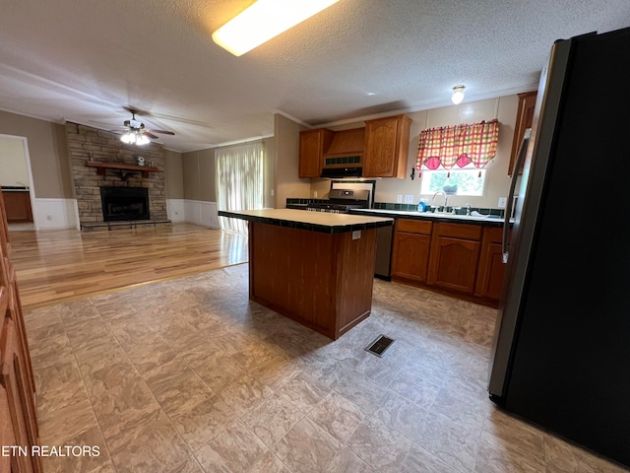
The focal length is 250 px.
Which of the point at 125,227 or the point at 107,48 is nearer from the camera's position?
the point at 107,48

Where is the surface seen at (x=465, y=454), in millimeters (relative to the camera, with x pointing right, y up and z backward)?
(666, -967, -1102)

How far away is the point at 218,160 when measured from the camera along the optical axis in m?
6.83

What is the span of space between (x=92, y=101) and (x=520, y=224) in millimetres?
6189

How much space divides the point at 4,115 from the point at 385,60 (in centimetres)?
787

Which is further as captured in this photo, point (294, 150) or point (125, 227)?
point (125, 227)

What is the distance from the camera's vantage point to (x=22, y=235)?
5.37 metres

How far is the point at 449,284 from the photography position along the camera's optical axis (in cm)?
280

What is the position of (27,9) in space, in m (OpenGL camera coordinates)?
(-2.35, 1.85, -2.03)

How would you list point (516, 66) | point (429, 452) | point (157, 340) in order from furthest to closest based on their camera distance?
point (516, 66)
point (157, 340)
point (429, 452)

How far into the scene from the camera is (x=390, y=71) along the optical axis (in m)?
2.59

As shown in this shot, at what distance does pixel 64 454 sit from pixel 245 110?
13.9 ft

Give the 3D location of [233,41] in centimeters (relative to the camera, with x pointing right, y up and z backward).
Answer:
(-68, 163, -208)

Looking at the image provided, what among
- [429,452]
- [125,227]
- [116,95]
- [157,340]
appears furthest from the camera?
[125,227]

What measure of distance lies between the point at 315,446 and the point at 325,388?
1.13ft

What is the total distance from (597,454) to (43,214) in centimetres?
920

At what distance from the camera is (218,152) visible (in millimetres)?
6777

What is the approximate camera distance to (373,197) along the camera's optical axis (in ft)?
13.1

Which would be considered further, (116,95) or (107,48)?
(116,95)

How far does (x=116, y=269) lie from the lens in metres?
3.36

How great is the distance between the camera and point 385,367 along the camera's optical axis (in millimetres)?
1649

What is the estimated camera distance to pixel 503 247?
150cm

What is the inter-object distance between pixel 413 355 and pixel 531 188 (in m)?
1.28
